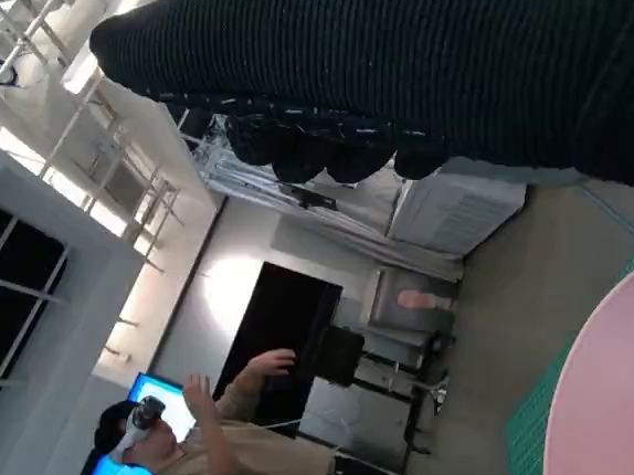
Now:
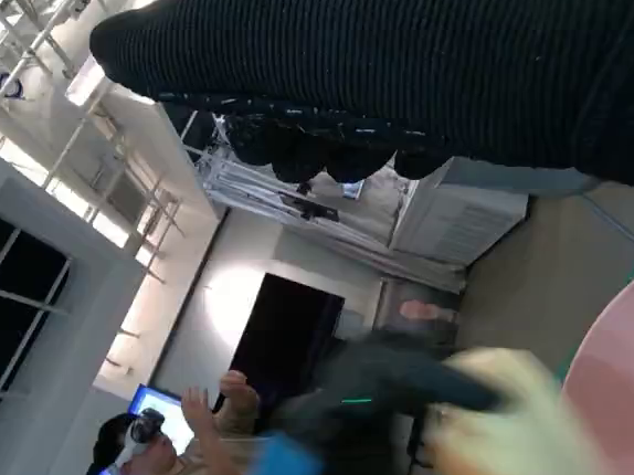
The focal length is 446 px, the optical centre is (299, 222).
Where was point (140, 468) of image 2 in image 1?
[141, 455]
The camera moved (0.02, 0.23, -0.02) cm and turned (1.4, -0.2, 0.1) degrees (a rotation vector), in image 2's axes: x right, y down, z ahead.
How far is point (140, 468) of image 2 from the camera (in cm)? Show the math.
In image 1: (141, 455)
Lens distortion: small
Corrected for the turn = (141, 455) rotated by (-1.4, 0.2, -0.1) degrees = (141, 469)
Shift in x = 141 − 140 = 1 px, too small to triangulate
Depth ≈ 121.7 cm
